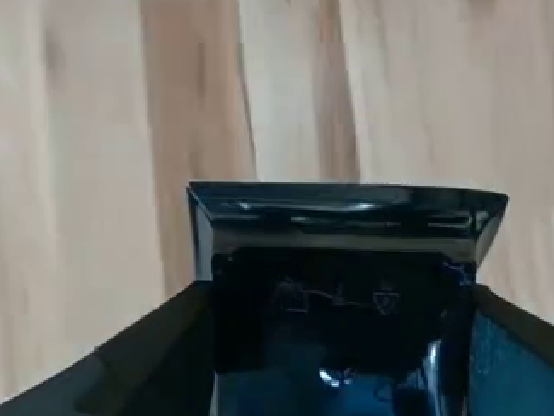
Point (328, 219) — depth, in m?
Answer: 0.092m
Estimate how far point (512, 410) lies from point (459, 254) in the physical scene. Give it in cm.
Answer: 2.5cm
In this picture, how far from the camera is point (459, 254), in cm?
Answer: 9.2cm
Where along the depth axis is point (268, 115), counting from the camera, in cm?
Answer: 23.0cm
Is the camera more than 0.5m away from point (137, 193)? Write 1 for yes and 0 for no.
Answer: 0
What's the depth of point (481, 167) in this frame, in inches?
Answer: 8.8in
